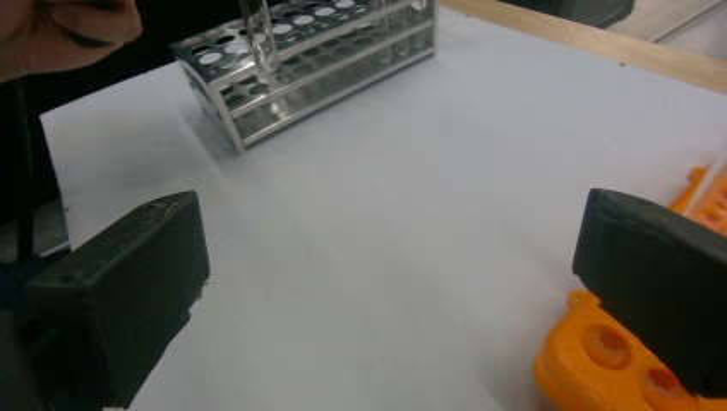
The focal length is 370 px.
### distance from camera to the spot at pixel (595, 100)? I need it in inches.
It's about 13.0 in away.

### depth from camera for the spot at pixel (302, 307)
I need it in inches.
About 9.0 in from the camera.

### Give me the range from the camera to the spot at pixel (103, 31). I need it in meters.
Close to 0.225 m.

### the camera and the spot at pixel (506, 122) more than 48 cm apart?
No.

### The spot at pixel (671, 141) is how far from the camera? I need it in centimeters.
28.3 cm.

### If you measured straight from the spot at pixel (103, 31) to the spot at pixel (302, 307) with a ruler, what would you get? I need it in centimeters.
They're about 20.7 cm apart.

